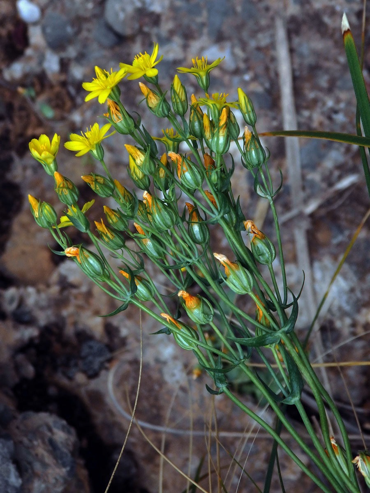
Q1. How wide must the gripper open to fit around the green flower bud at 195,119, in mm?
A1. Something like 3 millimeters.

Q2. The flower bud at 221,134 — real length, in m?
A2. Probably 0.011 meters.

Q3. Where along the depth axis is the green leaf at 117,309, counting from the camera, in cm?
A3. I'd estimate 15.5 centimeters.

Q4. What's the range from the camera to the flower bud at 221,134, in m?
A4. Maybe 0.146 meters.

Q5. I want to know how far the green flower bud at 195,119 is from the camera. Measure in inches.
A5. Roughly 5.9 inches.

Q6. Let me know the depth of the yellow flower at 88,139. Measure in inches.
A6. Estimated at 6.2 inches.

